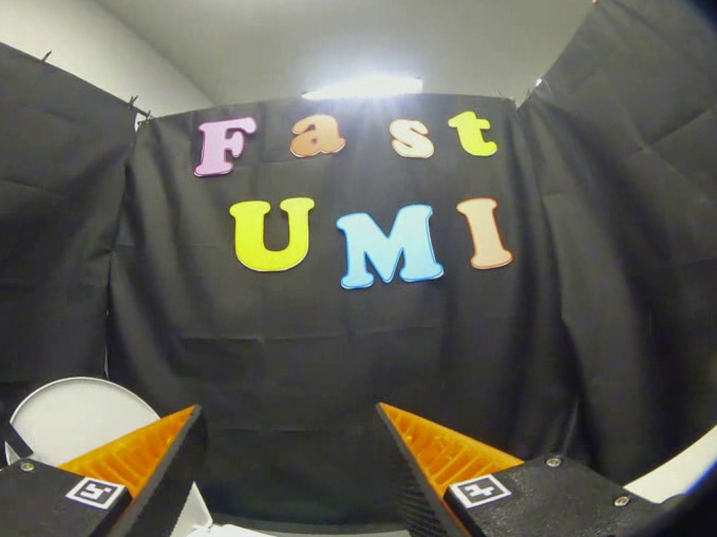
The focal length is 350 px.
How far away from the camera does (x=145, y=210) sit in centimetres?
119.6

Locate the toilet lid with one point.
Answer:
(72, 420)

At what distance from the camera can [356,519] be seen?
0.93 meters

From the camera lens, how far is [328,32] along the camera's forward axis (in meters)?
2.21

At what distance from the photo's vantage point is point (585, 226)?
98.0 centimetres

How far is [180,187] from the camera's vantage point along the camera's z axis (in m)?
1.26

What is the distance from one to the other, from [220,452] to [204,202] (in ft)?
3.63

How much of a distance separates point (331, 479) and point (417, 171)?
4.454ft

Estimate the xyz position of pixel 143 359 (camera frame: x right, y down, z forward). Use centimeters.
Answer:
(-76.3, 38.7, 103.6)

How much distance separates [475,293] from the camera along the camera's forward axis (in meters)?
1.16

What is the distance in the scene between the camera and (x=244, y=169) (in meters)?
1.34

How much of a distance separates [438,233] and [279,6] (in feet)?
7.84

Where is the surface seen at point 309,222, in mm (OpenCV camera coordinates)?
(-178, -199, 1272)

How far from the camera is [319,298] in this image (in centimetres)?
117.6

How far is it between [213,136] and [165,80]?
168.9 centimetres

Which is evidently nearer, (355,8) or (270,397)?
(270,397)

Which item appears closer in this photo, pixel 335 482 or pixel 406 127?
pixel 335 482
